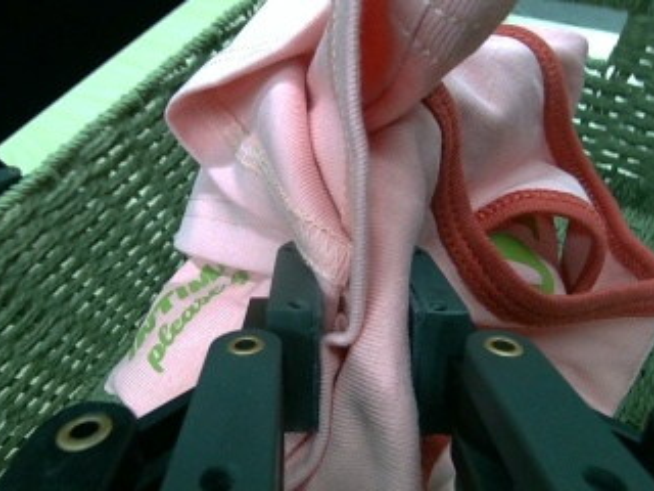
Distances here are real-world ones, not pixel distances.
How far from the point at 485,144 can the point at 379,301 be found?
73mm

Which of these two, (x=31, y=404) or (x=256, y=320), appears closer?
(x=256, y=320)

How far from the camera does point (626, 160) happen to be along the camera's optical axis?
259mm

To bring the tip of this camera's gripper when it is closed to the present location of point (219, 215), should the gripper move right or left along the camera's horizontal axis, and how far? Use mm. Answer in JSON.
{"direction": "left", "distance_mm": 37}

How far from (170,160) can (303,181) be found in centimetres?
16.4

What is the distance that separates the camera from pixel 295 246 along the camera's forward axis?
10.4cm

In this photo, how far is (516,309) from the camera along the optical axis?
121 mm

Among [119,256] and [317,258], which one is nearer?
[317,258]

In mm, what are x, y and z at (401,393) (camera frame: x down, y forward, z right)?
(25, 76, 13)

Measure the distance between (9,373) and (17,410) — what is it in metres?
0.026

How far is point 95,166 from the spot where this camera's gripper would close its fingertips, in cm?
14.5

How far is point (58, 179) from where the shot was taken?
0.186 metres

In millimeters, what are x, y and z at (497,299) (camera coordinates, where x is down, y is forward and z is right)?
(14, 119, 45)

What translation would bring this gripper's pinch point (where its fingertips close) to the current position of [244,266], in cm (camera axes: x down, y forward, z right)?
(-0.1, 1.0, -2.7)

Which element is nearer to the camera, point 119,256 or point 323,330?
point 323,330

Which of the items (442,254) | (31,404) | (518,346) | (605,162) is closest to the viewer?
(518,346)

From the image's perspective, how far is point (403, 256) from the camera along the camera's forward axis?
0.285 ft

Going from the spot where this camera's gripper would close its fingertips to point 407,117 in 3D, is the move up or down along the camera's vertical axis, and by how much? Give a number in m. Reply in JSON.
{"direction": "up", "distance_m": 0.035}

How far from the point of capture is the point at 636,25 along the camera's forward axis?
0.210 meters

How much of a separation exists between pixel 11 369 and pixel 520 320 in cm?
22.1

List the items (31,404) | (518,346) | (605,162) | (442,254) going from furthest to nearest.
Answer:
(605,162) > (31,404) > (442,254) > (518,346)

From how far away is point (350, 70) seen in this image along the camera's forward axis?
0.080 meters

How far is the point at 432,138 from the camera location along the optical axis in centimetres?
10.6

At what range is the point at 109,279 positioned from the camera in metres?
0.230

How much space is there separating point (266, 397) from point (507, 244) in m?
0.110

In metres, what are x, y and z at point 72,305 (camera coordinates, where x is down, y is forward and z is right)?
(0.030, 0.218, -0.129)

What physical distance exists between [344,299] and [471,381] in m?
0.027
